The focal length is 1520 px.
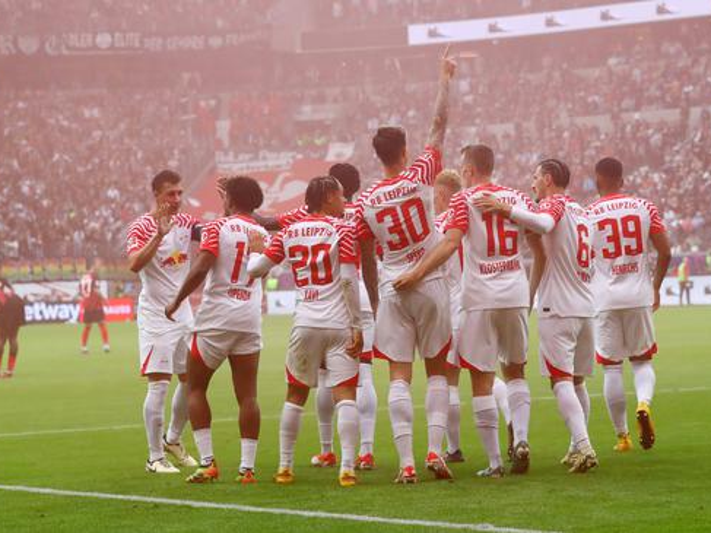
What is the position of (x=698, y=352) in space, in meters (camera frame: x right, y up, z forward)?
(6.19, -1.55, 27.32)

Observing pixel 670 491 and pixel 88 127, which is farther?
pixel 88 127

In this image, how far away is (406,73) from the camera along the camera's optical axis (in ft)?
257

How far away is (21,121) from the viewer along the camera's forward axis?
72.5 m

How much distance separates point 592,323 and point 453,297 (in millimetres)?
1299

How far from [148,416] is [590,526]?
5219 millimetres

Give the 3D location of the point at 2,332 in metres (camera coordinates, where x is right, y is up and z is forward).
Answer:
(-6.68, -1.24, 29.09)

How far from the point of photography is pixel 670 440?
1375 cm

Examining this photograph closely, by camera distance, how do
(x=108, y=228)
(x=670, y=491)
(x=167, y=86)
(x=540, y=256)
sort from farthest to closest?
1. (x=167, y=86)
2. (x=108, y=228)
3. (x=540, y=256)
4. (x=670, y=491)

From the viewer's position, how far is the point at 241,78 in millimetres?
79811

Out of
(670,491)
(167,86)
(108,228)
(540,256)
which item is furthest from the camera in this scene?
(167,86)

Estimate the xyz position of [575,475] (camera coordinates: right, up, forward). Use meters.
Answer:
(1.65, -1.56, 11.37)

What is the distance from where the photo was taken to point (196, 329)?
11963 mm

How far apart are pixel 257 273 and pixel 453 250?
1.47 metres

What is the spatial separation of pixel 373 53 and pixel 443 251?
6841cm

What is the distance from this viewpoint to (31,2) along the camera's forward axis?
7527 centimetres

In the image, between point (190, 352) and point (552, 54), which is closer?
point (190, 352)

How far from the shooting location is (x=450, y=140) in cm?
7120

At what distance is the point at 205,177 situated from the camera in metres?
71.8

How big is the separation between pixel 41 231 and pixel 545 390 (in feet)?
156

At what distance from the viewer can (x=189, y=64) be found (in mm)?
79213

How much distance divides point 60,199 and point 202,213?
6.29 metres

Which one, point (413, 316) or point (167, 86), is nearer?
point (413, 316)
